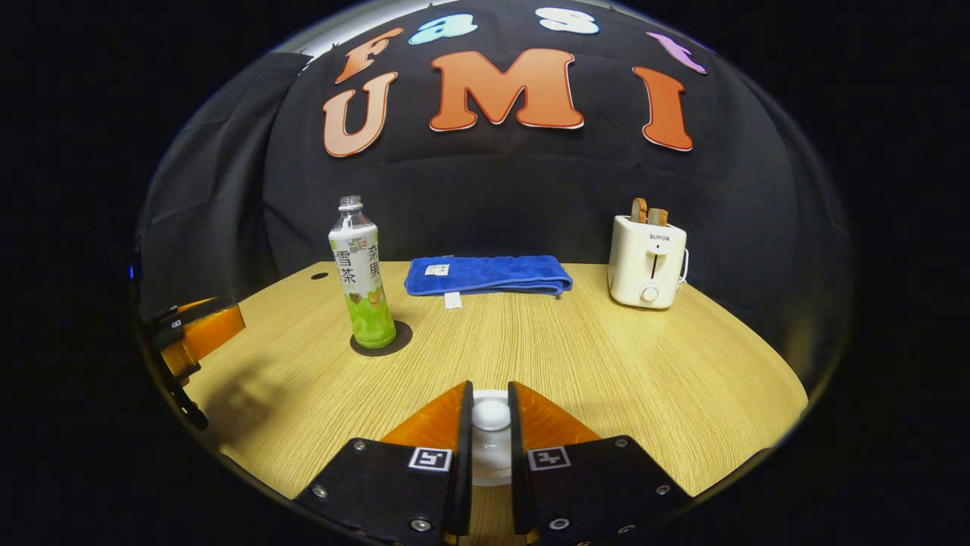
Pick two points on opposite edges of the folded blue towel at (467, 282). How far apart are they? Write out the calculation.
Real size: about 36.9 cm
Endpoints: (404, 283), (572, 281)
Apparent size = sqrt((572 - 404)^2 + (283 - 281)^2) = 168 px
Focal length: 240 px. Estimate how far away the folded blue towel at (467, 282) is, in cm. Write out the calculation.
Distance from the camera = focal length * real size / apparent size = 240 * 36.9 / 168 = 52.7 cm
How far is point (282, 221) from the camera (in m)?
0.678
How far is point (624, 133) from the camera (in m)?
0.421
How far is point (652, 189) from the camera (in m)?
0.482
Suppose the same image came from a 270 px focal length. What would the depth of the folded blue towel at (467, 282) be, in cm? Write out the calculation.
Distance from the camera = focal length * real size / apparent size = 270 * 36.9 / 168 = 59.3 cm
